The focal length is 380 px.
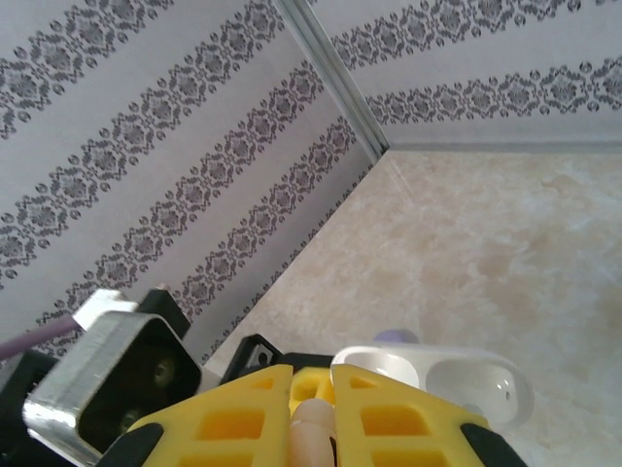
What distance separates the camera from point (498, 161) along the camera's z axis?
580 millimetres

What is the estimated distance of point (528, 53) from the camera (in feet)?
1.603

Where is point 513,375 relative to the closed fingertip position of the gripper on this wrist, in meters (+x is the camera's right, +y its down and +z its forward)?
(0.057, 0.004, 0.014)

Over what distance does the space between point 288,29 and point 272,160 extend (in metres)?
0.240

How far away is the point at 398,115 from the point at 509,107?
0.226 meters

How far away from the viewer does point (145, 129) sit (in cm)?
60.8

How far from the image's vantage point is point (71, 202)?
57.3 cm

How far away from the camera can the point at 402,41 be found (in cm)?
60.7

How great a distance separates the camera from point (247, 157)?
2.337 ft

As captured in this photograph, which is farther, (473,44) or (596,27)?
(473,44)

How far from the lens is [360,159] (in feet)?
2.807

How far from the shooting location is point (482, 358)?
110 millimetres

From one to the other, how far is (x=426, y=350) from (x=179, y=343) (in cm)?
8.7

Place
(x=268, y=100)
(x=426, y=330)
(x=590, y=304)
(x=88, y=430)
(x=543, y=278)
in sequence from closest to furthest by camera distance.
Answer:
(x=88, y=430) < (x=590, y=304) < (x=543, y=278) < (x=426, y=330) < (x=268, y=100)

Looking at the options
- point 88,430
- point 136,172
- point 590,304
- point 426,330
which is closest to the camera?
point 88,430

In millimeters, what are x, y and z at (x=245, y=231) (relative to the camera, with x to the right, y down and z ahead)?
(-127, -13, 739)

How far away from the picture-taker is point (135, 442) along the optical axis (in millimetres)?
59

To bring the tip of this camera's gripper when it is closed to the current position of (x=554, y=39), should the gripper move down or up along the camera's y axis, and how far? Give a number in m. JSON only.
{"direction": "up", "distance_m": 0.273}

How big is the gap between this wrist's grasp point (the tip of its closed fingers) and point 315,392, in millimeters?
57

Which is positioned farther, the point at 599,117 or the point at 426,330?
the point at 599,117

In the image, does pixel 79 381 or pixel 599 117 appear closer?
pixel 79 381

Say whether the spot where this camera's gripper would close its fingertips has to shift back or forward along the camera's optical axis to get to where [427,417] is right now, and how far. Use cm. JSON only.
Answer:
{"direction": "back", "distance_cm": 2.6}

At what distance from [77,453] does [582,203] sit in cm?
52.6

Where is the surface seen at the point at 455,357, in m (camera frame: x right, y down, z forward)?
(0.042, 0.035, 0.112)

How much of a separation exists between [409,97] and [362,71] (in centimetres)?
10.8

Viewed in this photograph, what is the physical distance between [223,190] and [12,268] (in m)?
0.338

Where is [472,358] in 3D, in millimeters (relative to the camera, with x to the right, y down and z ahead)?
(47, 35, 110)
